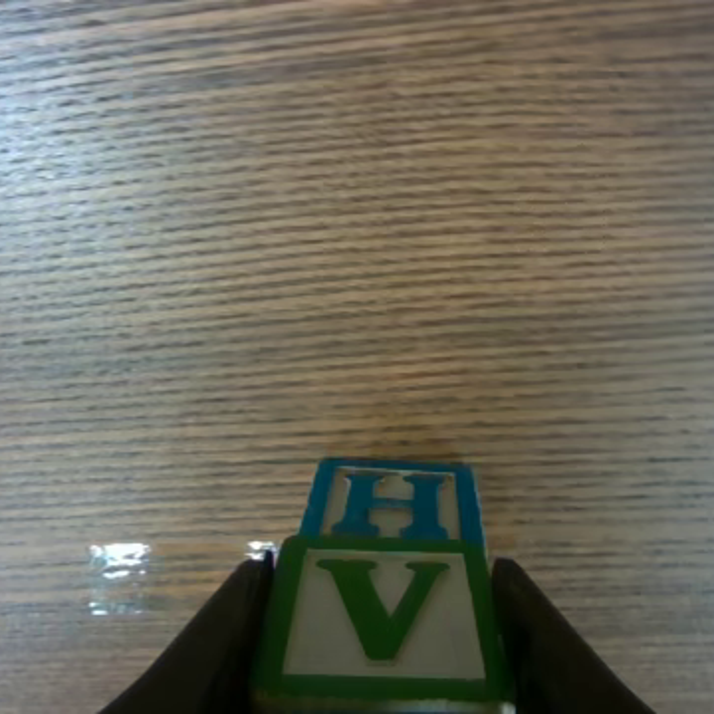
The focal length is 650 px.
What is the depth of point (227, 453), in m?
0.127
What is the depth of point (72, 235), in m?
0.114
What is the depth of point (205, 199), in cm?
11.1
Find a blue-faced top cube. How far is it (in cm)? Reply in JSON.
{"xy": [379, 498], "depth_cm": 10.7}
